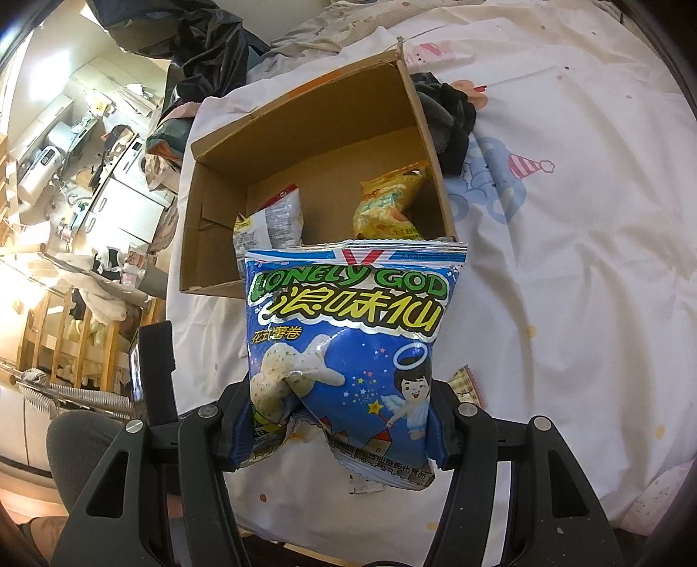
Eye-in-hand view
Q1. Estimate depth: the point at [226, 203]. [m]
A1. 0.341

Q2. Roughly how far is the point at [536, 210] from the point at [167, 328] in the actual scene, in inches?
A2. 12.4

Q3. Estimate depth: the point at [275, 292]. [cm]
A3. 9.4

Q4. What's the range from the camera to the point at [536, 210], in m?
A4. 0.186

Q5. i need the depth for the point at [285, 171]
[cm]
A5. 34.5

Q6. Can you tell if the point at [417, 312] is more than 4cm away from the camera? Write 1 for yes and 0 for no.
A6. 1

